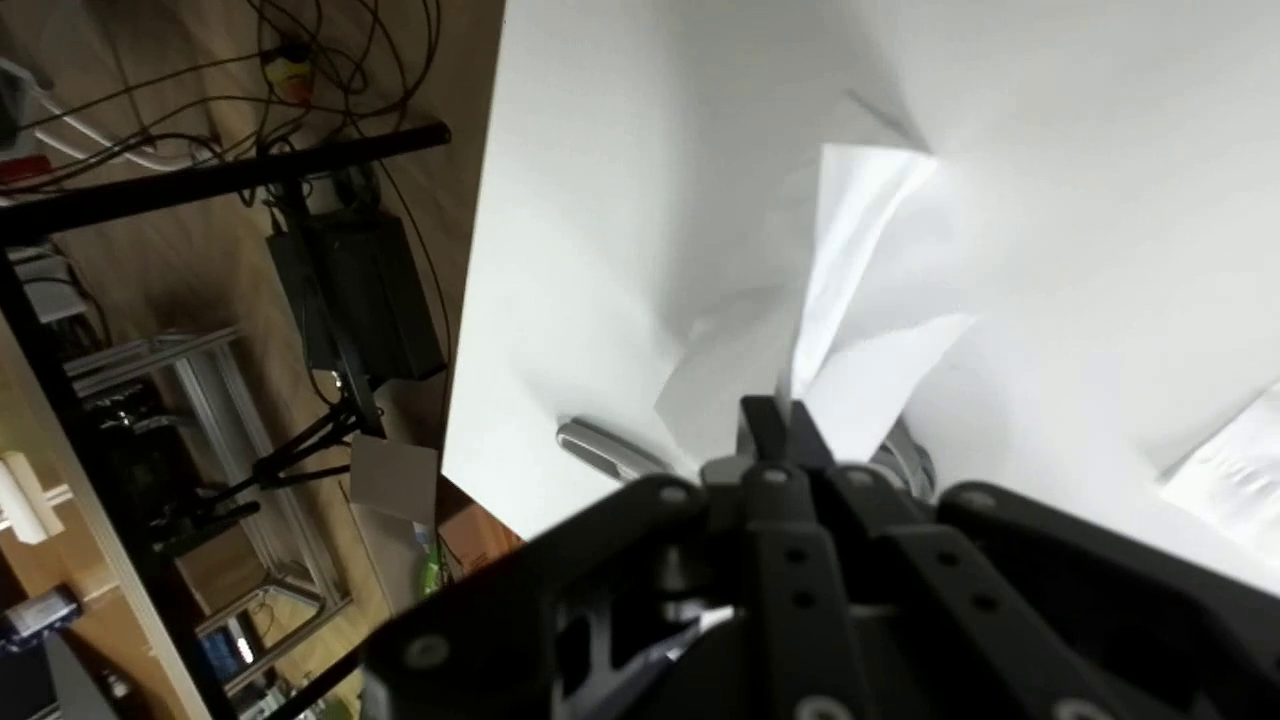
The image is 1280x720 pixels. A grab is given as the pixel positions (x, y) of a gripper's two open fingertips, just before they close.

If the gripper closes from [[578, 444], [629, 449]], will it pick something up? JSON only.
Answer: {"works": false, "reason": "too_narrow"}

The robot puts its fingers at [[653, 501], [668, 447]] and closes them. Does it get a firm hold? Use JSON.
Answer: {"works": false, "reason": "misses"}

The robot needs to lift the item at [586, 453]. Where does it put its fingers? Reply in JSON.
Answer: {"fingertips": [[584, 399], [613, 490]]}

